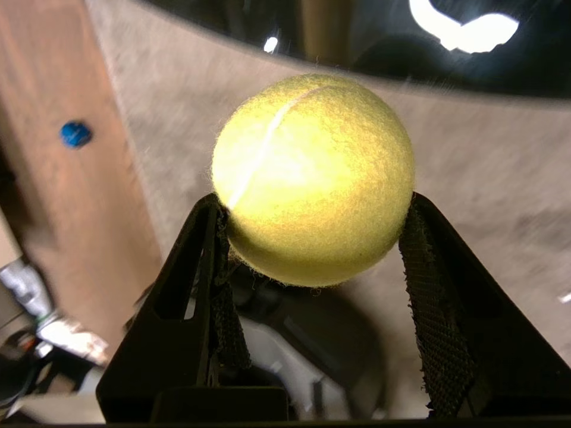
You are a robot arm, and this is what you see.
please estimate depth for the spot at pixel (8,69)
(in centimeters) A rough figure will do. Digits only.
96
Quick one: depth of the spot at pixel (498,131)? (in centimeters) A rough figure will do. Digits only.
53
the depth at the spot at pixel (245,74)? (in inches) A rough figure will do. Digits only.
26
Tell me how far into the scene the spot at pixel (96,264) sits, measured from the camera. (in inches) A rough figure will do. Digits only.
48
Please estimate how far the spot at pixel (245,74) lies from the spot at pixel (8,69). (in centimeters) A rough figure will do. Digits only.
72
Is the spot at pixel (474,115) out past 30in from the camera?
No.
